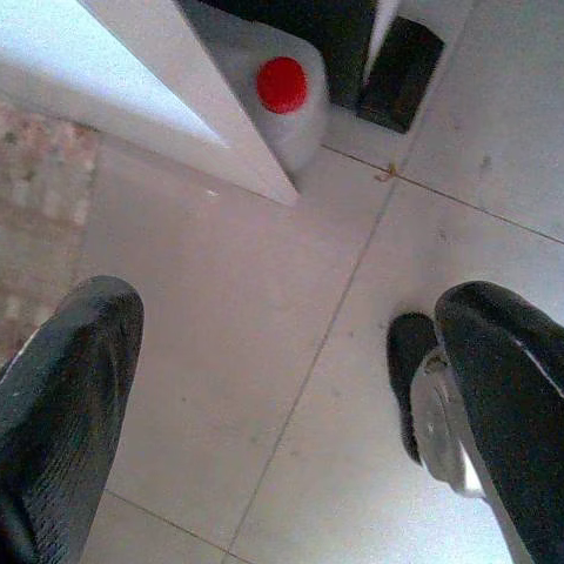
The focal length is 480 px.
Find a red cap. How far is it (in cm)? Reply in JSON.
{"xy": [282, 81], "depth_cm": 38.2}
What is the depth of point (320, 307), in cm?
64.3
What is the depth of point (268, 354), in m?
0.659
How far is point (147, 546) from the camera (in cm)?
70.7
